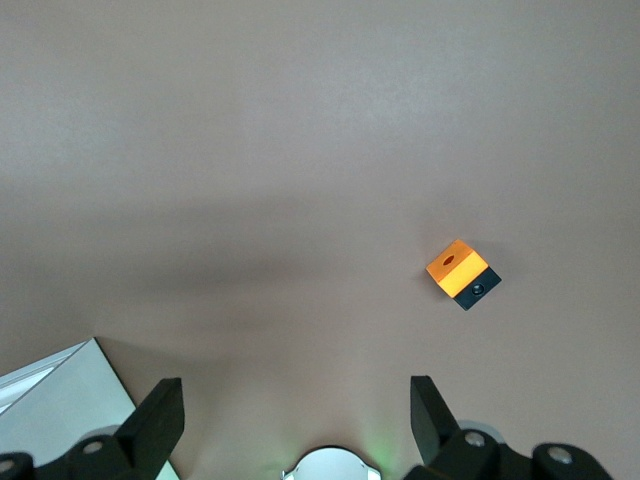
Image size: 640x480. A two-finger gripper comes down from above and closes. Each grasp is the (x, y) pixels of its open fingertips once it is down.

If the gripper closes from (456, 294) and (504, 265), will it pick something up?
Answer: No

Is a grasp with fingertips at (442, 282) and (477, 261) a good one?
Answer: No

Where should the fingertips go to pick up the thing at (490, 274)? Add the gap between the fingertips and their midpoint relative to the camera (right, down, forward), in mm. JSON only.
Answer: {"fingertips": [[434, 286], [485, 257]], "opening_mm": 89, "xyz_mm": [211, 47, 594]}

